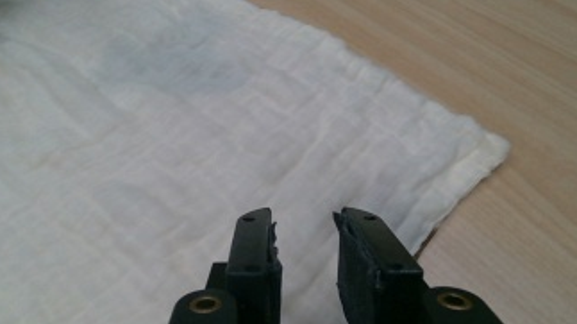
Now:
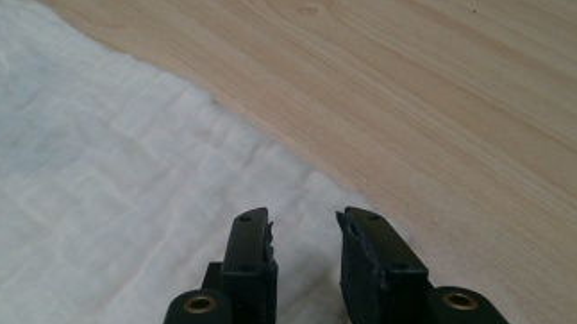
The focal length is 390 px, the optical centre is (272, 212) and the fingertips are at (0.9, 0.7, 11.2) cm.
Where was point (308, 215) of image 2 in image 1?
[427, 130]
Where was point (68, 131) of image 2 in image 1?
[234, 64]
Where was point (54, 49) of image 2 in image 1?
[215, 5]
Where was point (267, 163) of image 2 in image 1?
[392, 92]
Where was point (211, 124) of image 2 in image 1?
[347, 63]
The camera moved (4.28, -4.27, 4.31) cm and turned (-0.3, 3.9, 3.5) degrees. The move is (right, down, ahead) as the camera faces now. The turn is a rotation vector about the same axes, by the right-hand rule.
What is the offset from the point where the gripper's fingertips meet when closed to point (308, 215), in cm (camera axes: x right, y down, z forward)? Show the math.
Match in image 1: (427, 130)
Lens distortion: small
With the camera's turn undone = (427, 130) rotated by (0.3, -3.9, -3.5) degrees = (392, 122)
Shift in y = 122 - 215 = -93 px
Pixels from centre = 122 - 212 = -90 px
Depth = (focal length * move down - pixels from centre * move ahead) / shift = (390 * (-4.27) - (-90) * 4.31) / (-93) = (-1665.3 - (-387.9)) / (-93) = -1277.4 / (-93) = 13.7 cm
Right of the camera = (x - centre x) * depth / focal length = (308 - 272) * 13.7 / 390 = 1.3 cm
Down from the camera = (y - centre y) * depth / focal length = (215 - 212) * 13.7 / 390 = 0.1 cm
Offset = (right, down, depth) - fingertips = (1.3, 0.1, 13.7) - (0.9, 0.7, 11.2) = (0.4, -0.6, 2.5) cm
Would closing now pinch that exact spot? no
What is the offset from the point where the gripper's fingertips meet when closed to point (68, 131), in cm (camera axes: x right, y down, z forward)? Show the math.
Match in image 1: (234, 64)
Lens distortion: small
With the camera's turn undone = (234, 64) rotated by (0.3, -3.9, -3.5) degrees = (198, 64)
Shift in x = 198 - 68 = 130 px
Pixels from centre = 198 - 272 = -74 px
Depth = (focal length * move right - pixels from centre * move ahead) / shift = (390 * 4.28 - (-74) * 4.31) / 130 = (1669.2 - (-318.94)) / 130 = 1988.14 / 130 = 15.3 cm
Right of the camera = (x - centre x) * depth / focal length = (68 - 272) * 15.3 / 390 = -8.0 cm
Down from the camera = (y - centre y) * depth / focal length = (131 - 212) * 15.3 / 390 = -3.2 cm
Offset = (right, down, depth) - fingertips = (-8.0, -3.2, 15.3) - (0.9, 0.7, 11.2) = (-8.9, -3.9, 4.1) cm
Would closing now pinch that exact spot? no
